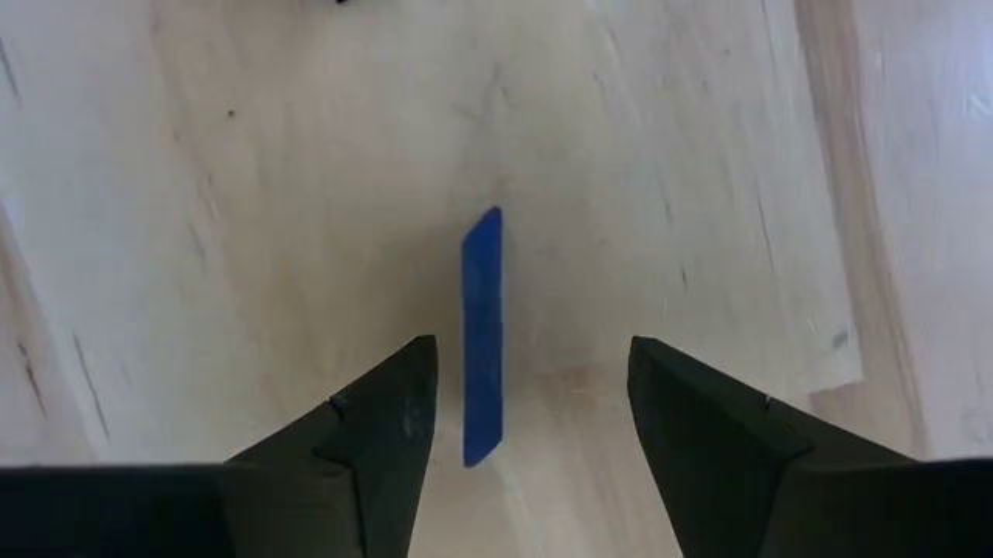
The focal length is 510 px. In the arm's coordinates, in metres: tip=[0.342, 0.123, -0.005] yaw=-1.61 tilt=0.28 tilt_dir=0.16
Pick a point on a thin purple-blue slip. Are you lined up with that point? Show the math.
Thin purple-blue slip: pixel (484, 239)
Spot straight below the gripper: (541, 356)
Error right in the image ≈ -0.012 m
Error up in the image ≈ 0.026 m
Image right, in the arm's axes = (cos(yaw), sin(yaw)) = (cos(-1.61), sin(-1.61)) = (-0.039, -0.999)
Image up, in the arm's axes = (-sin(yaw), cos(yaw)) = (0.999, -0.039)
Move = error right × image right + error up × image up = -0.012 × (-0.039, -0.999) + 0.026 × (0.999, -0.039) = (0.026, 0.011) m
Goal = tip + move = (0.342, 0.123) + (0.026, 0.011) = (0.368, 0.134) m
Distance to move = √(0.026² + 0.011²) = 0.028 m
Lined up (within 0.02 m)? 0.028 ≥ 0.02, so no
